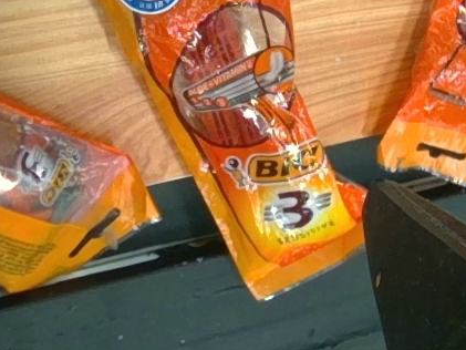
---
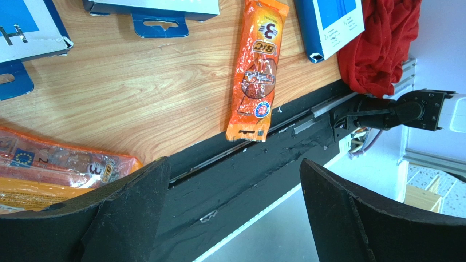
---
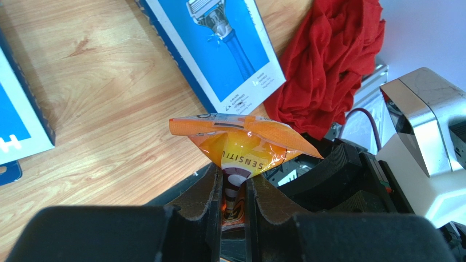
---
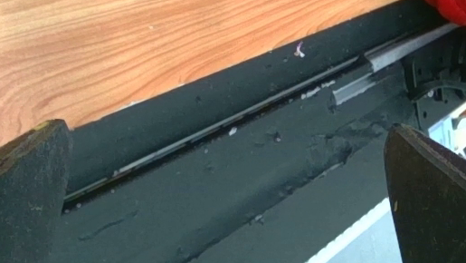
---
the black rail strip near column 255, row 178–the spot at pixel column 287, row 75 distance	0.080 meters
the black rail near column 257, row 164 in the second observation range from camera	0.361 meters
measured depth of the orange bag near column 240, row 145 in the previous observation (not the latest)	0.109 meters
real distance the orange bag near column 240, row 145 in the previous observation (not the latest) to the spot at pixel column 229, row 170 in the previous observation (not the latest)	0.014 meters
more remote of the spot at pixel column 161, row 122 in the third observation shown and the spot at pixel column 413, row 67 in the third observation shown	The spot at pixel column 413, row 67 in the third observation shown
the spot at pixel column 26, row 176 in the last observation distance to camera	0.117 meters
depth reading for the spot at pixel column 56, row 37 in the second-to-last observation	0.215 meters
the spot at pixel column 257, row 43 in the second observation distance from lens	0.291 meters
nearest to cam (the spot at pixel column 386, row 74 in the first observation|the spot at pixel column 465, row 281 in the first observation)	The spot at pixel column 465, row 281 in the first observation
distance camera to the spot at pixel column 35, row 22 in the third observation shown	0.205 meters
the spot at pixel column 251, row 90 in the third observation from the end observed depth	0.302 meters
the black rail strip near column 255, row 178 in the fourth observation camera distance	0.395 meters
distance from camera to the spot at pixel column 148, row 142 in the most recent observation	0.345 meters
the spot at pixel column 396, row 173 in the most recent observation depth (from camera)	0.140 meters
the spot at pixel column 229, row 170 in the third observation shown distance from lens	0.111 meters
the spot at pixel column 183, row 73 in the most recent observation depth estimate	0.346 meters
